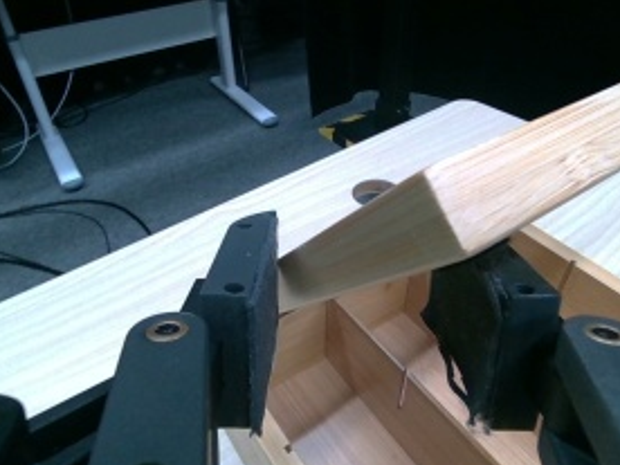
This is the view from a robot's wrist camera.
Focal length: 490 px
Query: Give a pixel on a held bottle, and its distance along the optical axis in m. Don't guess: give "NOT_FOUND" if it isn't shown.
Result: NOT_FOUND
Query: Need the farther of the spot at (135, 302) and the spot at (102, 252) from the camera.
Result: The spot at (102, 252).
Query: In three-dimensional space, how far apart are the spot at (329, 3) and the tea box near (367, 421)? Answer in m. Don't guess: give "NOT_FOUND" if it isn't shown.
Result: Roughly 1.427 m.
